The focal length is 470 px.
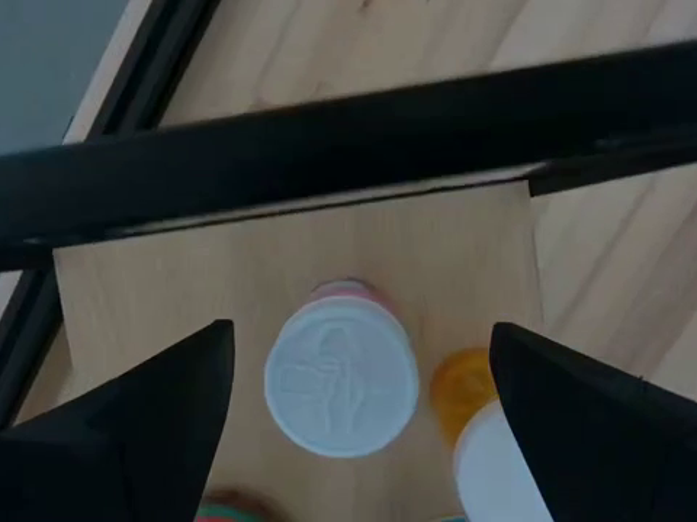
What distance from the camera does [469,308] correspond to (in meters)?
0.189

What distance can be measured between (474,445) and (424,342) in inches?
2.57

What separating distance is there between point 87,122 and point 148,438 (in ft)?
0.667

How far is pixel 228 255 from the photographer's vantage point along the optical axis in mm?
189

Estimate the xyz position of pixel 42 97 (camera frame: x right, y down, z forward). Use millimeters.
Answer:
(-725, -387, 1078)

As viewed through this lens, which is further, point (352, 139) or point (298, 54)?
point (298, 54)

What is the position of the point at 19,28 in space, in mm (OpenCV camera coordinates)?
(-774, -548, 1066)

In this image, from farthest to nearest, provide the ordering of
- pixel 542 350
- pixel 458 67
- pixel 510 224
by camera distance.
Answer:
1. pixel 458 67
2. pixel 510 224
3. pixel 542 350

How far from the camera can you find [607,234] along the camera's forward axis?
0.230 m

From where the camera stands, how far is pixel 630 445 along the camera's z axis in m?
0.068

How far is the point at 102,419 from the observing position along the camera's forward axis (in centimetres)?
5.9

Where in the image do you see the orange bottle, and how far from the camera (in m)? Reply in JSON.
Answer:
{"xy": [459, 380], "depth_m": 0.173}

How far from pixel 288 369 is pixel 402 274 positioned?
8.4 centimetres

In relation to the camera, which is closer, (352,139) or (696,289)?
(352,139)

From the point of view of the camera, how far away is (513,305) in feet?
0.619

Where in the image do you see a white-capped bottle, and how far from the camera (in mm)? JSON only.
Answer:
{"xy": [340, 380], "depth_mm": 115}

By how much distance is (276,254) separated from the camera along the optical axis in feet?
0.619

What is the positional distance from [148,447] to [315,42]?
8.28 inches

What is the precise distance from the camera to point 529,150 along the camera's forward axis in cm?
5.2
